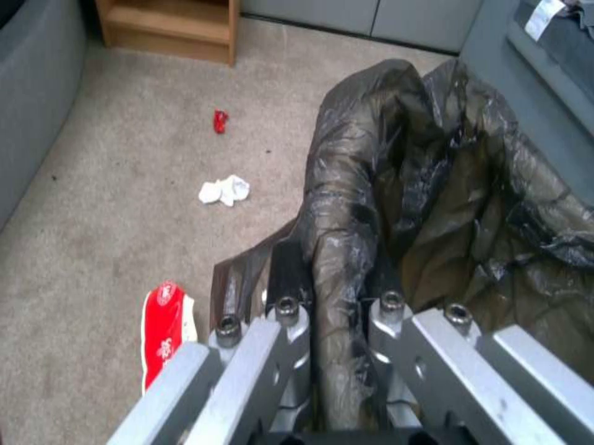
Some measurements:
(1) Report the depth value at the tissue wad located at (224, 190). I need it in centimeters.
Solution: 70.6 centimeters
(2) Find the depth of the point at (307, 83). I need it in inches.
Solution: 39.8 inches
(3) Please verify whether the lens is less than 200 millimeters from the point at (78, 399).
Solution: nope
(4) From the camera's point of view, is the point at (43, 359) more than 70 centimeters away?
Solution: nope
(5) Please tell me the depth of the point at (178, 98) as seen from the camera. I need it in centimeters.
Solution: 86.7 centimeters
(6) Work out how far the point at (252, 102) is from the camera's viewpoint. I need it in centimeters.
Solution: 91.2 centimeters
